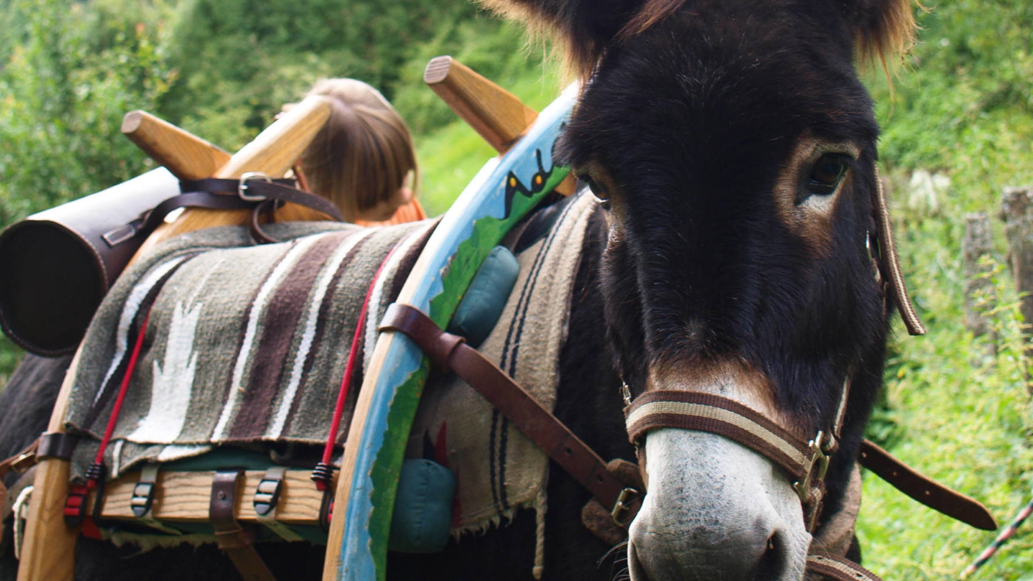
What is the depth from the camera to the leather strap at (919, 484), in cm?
199.0
